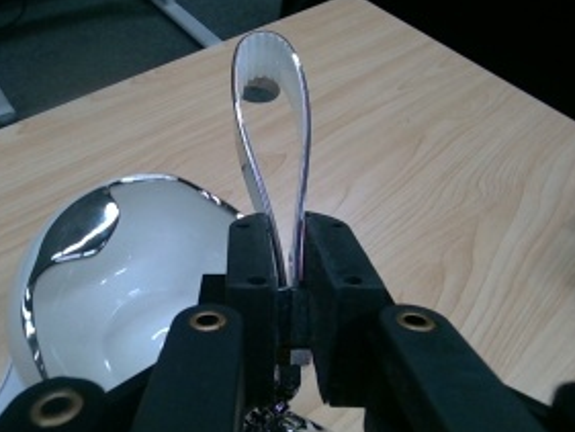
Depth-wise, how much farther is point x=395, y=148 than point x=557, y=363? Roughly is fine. 11 cm
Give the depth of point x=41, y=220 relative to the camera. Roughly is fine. 32 cm
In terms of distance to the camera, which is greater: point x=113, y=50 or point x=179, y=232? point x=113, y=50
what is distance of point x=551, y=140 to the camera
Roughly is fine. 48 cm
